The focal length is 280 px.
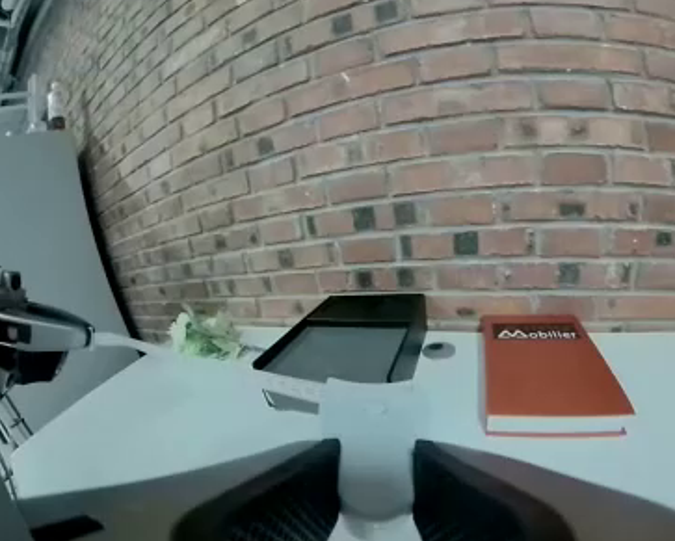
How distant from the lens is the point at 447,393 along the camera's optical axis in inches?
13.43

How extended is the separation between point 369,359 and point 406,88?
1.402 feet

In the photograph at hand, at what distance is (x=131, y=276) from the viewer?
955mm

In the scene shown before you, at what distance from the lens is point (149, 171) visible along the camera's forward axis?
0.743 metres

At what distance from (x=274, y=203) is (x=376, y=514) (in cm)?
57.7

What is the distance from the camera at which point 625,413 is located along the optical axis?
0.177 m

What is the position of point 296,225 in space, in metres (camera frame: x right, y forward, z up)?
(-0.084, 0.583, 0.091)

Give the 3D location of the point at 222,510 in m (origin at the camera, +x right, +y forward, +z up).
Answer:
(-0.026, 0.045, -0.048)

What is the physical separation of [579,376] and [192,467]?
0.510 meters

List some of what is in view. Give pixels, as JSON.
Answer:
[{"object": "tape", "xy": [106, 341]}]

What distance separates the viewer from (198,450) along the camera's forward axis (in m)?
0.331

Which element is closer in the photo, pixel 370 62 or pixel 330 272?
pixel 370 62

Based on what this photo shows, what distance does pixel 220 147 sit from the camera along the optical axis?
0.611m

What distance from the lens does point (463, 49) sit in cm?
35.8

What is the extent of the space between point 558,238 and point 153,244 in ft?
3.389

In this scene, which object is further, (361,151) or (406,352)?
(361,151)

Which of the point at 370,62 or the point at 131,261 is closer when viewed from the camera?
the point at 370,62

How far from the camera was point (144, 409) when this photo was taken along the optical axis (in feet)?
1.458
